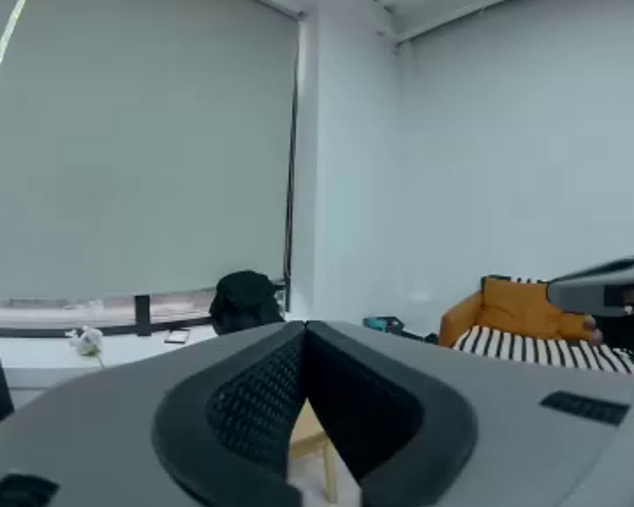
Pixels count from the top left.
Not the pixel distance, the real one: how far is the spot at x=395, y=196 from the spot at x=287, y=289 (m)? Tell me briefly.
Roughly 1.11 meters in a straight line.
Depth of the spot at x=134, y=99 from the viewer (m)? Tell me briefly.
Depth: 0.98 meters.
The spot at x=180, y=249 and the spot at x=434, y=85: how much farther off is the second one (m)? Answer in a sentence.
I'd say 0.54 meters.
Using depth, how far is the spot at x=434, y=85 from the spot at x=206, y=125 (m)? Tell me briefly.
About 1.84 meters, straight-line.
Has the spot at x=206, y=125 got more than 0.9 meters of space between it and the camera?
yes
